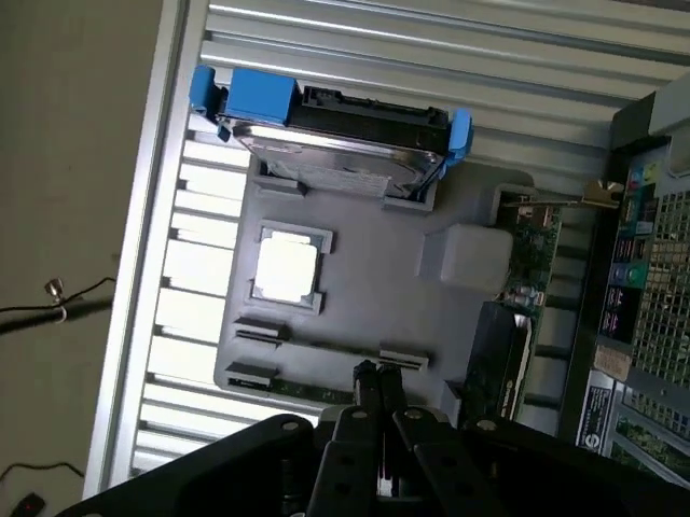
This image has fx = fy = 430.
Seen from the camera, the spot at 78,122 lies at a depth of 118.5 centimeters.
Seen from the camera, the spot at 334,458 lies at a depth of 8.6 centimeters.
Seen from the camera, the spot at 240,168 lies at a depth of 33.7 centimeters.
Seen from the camera, the spot at 654,237 lies at a depth of 26.6 centimeters.
Seen from the camera, the spot at 595,290 lies at a depth of 30.7 centimeters.
